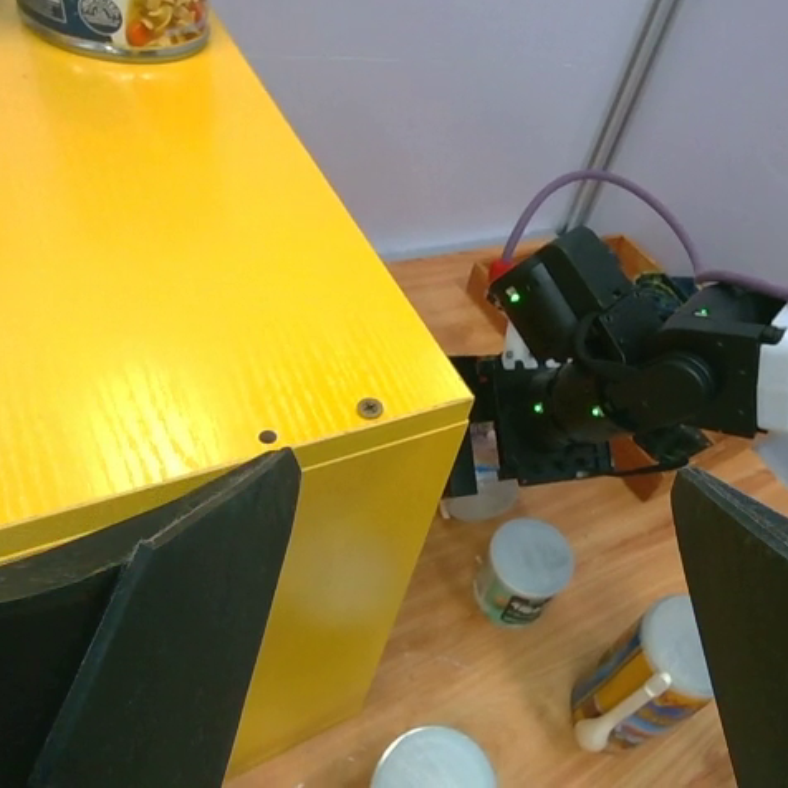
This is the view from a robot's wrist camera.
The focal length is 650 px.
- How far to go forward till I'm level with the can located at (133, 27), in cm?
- I'd say 23.3 cm.
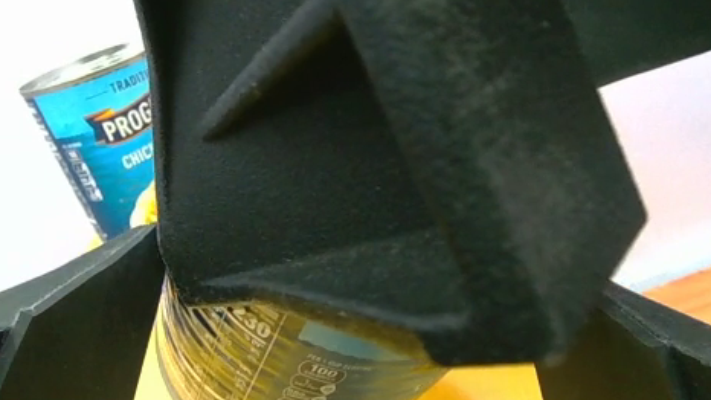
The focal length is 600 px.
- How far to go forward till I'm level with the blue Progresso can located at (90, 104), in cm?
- I'd say 11.9 cm.
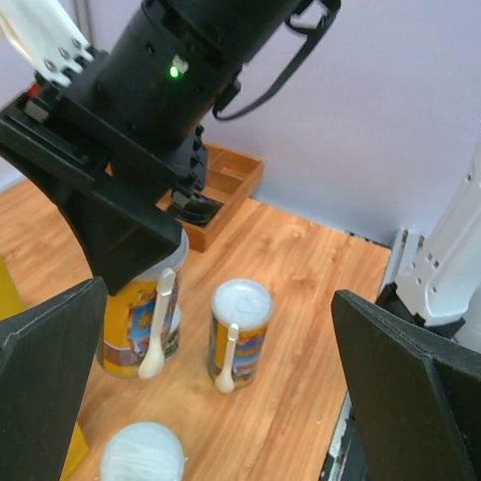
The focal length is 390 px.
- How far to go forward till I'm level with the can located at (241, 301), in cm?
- I'd say 14.3 cm.
